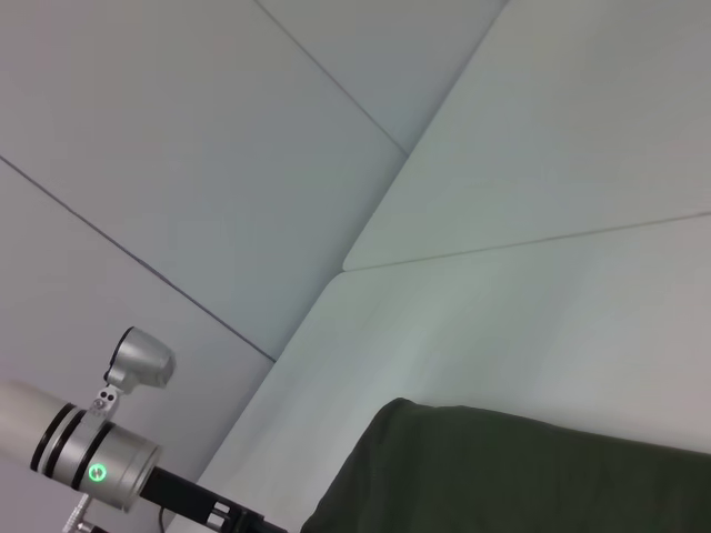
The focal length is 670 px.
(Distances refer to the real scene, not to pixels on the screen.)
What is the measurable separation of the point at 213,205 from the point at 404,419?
477 mm

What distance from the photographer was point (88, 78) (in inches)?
33.29

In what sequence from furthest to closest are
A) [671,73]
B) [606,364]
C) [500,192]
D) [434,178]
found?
[434,178] → [500,192] → [671,73] → [606,364]

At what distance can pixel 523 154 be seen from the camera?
0.75 metres

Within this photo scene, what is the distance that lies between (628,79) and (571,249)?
0.23 meters

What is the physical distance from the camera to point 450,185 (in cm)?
85.4

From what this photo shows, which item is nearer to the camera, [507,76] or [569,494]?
[569,494]

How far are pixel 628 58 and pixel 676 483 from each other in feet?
1.63

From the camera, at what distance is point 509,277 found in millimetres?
618

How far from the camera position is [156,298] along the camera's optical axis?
0.87 meters

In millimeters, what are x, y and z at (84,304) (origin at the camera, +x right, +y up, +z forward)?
(-340, -43, 832)

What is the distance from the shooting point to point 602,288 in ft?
1.68

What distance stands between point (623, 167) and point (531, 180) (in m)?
0.12

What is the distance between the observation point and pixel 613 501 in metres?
0.39

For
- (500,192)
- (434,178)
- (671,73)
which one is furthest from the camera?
(434,178)

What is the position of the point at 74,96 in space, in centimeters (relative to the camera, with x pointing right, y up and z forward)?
(-35.4, 21.4, 83.7)

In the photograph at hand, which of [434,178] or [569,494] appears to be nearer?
[569,494]

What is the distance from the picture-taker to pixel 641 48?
705mm

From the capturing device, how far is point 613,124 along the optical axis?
0.65m

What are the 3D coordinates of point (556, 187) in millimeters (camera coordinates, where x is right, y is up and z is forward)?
(188, 80, 658)

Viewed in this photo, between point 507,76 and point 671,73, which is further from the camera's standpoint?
point 507,76

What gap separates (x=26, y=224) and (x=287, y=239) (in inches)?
13.05

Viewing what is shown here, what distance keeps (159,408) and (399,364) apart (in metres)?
0.37
